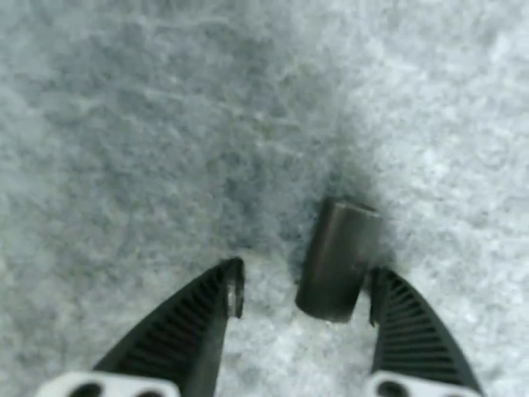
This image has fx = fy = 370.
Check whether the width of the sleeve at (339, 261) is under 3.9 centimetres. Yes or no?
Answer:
Yes
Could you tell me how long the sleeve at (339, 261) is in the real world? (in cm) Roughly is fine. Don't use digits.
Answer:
Three centimetres
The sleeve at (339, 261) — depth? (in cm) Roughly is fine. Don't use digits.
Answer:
Ten centimetres
